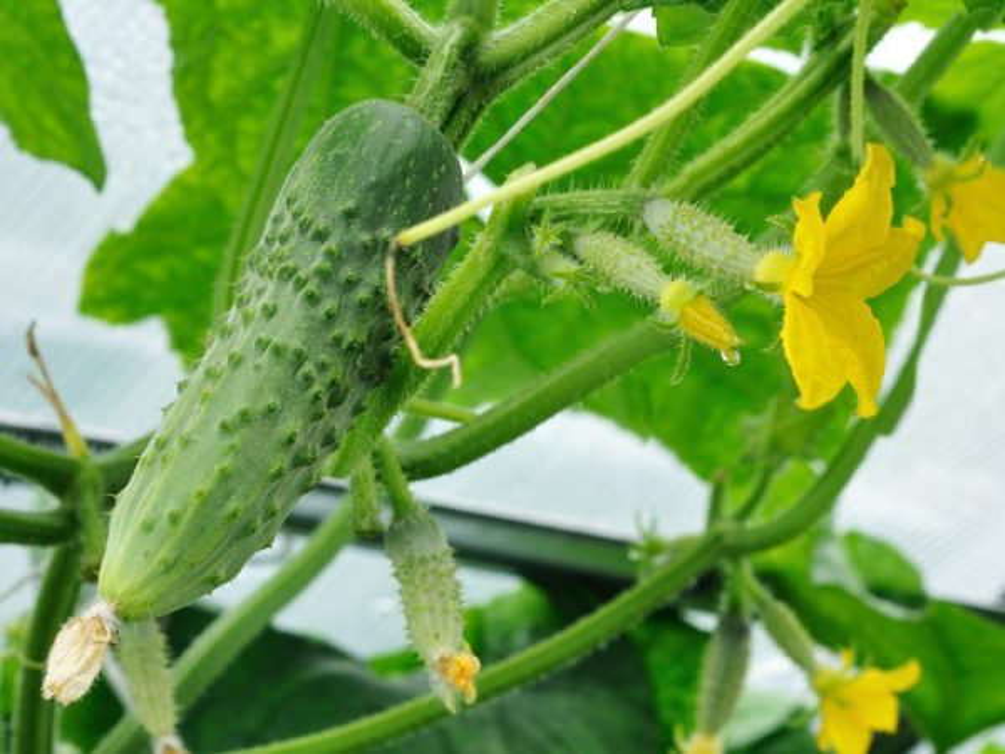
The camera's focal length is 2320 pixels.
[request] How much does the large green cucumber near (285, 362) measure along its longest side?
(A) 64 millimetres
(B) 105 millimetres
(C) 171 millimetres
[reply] B
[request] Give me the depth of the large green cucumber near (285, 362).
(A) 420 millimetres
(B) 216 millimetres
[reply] A
